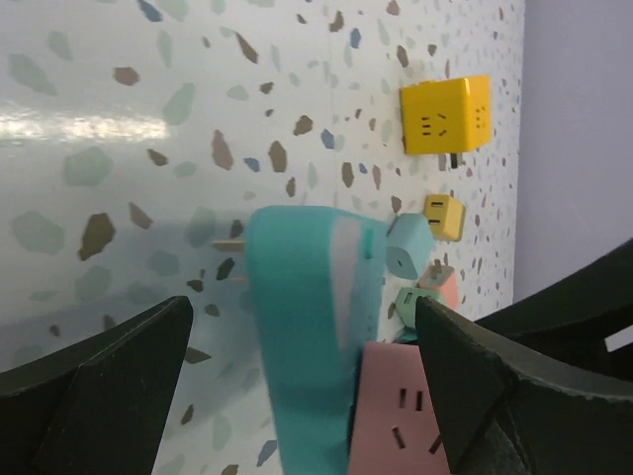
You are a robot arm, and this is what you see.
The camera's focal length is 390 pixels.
Can you tell how far the spot at 239,185 is from the camera?
a) 13.4 inches
b) 8.4 inches
c) 21.6 inches
d) 5.2 inches
b)
Which one is more distant from the lens: the spot at 0,302 or the spot at 95,430?
a) the spot at 95,430
b) the spot at 0,302
b)
Please tell me the depth of the spot at 504,381 as seen from the camera.
a) 1.3 inches
b) 2.0 inches
c) 4.8 inches
d) 3.1 inches
d)
